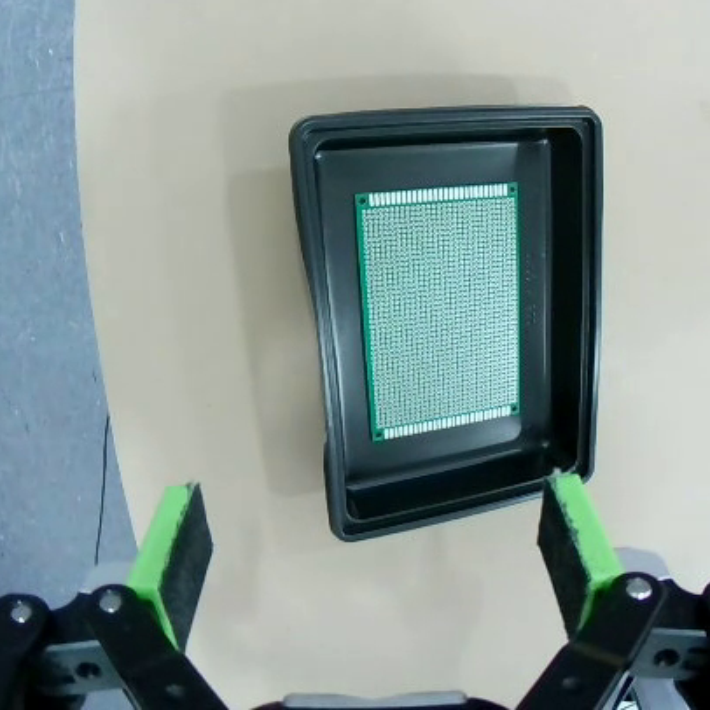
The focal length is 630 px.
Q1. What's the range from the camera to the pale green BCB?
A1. 0.296m

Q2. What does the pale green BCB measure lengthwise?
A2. 0.119m

